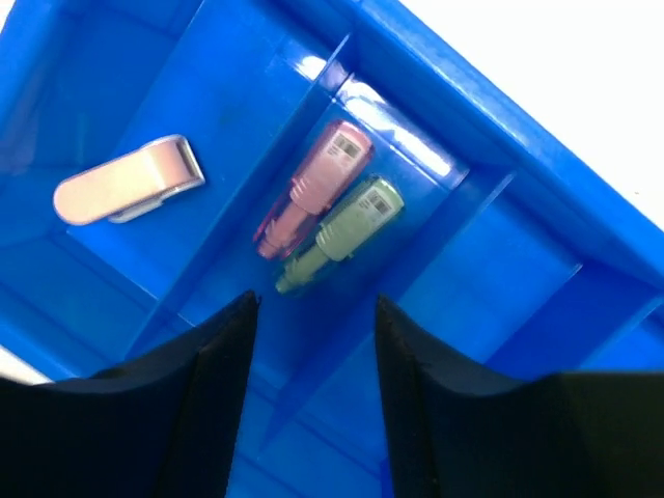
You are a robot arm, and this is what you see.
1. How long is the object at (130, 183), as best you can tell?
6.8 centimetres.
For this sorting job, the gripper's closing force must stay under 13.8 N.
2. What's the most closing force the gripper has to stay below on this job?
13.8 N
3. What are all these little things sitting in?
A blue tray with dividers
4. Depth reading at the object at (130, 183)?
18.4 centimetres.
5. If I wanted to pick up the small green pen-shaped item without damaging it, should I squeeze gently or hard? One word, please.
Gently
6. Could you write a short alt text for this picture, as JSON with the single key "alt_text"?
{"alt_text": "Two small capped pen-shaped items, one pink and one green, beside a peach-coloured item in a divided blue tray, with dark gripper fingers below."}
